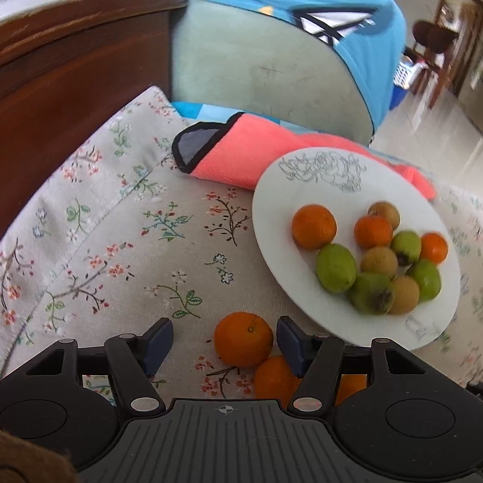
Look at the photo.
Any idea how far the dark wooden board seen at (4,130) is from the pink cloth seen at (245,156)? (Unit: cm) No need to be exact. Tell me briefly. Somewhere around 20 centimeters.
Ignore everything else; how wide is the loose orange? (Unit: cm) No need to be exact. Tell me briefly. I'd estimate 3 centimeters.
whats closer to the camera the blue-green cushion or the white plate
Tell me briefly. It looks like the white plate is nearer.
